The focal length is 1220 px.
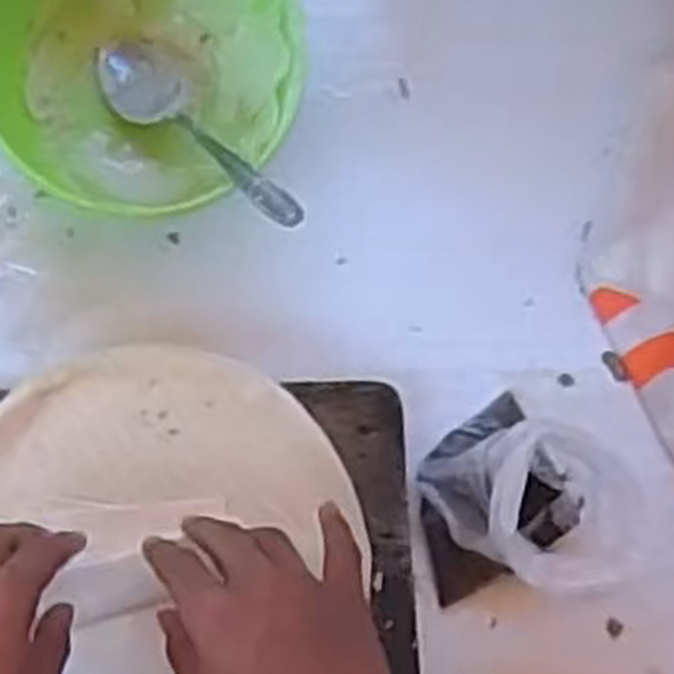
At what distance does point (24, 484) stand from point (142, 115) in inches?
7.51

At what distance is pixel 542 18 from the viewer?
2.193 feet

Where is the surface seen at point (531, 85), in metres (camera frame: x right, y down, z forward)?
(0.098, -0.128, 0.661)

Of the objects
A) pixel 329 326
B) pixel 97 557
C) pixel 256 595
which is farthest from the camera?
pixel 329 326

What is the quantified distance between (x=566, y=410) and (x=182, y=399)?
0.639 feet

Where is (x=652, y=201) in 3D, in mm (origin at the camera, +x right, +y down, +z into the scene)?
(156, -66, 646)

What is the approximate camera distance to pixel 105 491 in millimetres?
571

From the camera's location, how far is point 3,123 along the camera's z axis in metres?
0.558

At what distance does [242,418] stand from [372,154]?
158 mm

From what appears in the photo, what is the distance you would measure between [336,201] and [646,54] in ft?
0.579

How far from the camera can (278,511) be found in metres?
0.575

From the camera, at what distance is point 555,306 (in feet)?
2.105

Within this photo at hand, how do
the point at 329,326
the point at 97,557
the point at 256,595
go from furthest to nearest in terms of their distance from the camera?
the point at 329,326 > the point at 97,557 > the point at 256,595

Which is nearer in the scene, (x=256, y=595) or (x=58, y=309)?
(x=256, y=595)

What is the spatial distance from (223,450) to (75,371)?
8.0 cm

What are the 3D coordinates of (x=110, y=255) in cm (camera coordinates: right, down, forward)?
(-11.2, -4.1, 60.2)

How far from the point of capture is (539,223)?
648 millimetres

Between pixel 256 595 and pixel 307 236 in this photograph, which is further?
pixel 307 236

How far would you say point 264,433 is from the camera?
579mm

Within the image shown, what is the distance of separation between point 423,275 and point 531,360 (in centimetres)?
6.9

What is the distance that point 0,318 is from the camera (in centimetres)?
58.3

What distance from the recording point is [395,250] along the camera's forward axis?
25.05 inches
